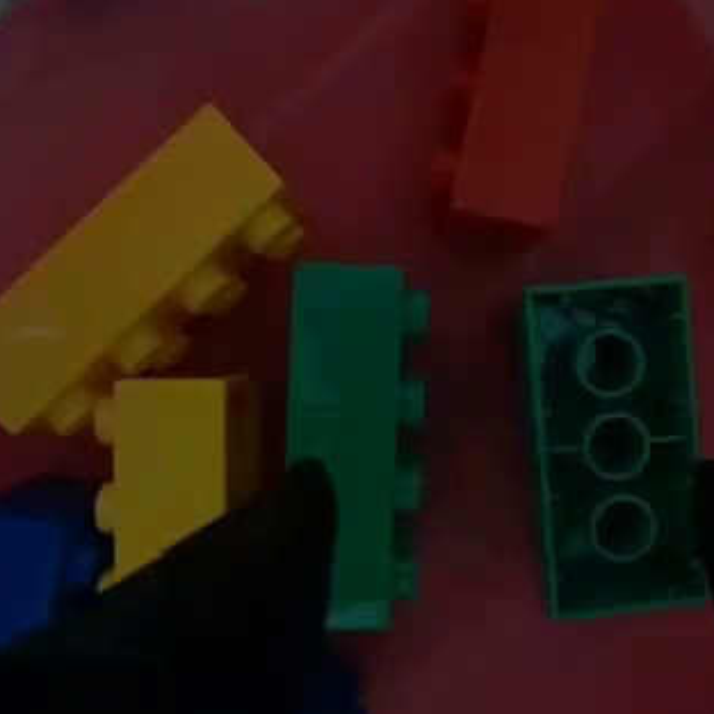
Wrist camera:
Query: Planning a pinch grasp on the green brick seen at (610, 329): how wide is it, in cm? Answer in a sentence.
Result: A grasp on the green brick seen at (610, 329) requires a jaw opening of about 3.1 cm.
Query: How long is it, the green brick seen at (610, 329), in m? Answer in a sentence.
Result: The estimate for the length of the green brick seen at (610, 329) is 0.064 m.
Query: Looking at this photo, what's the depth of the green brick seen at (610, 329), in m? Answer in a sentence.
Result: The estimated depth of the green brick seen at (610, 329) from the camera is 0.140 m.
